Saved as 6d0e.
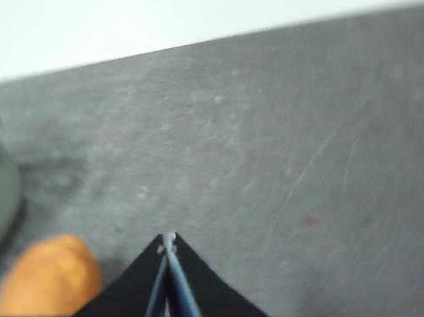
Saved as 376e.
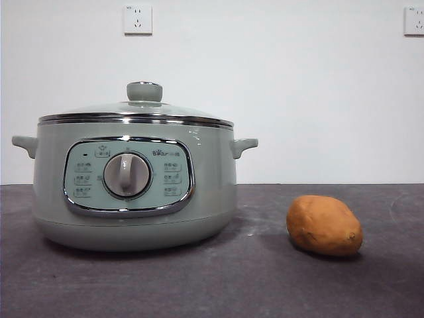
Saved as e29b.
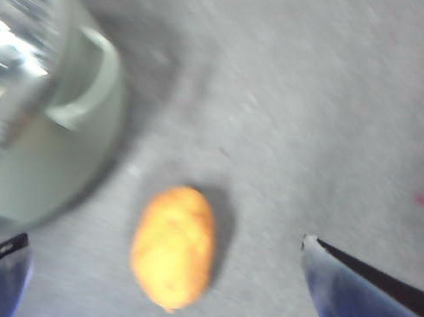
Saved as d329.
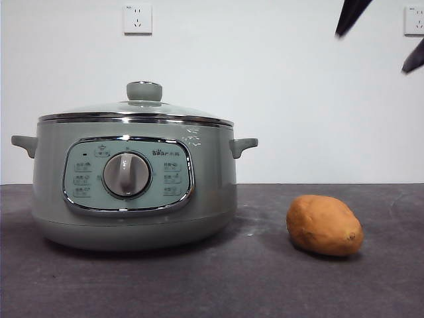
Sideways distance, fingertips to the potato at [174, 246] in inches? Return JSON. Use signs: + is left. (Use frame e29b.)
{"left_in": -0.2}
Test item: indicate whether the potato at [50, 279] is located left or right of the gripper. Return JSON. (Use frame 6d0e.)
{"result": "left"}
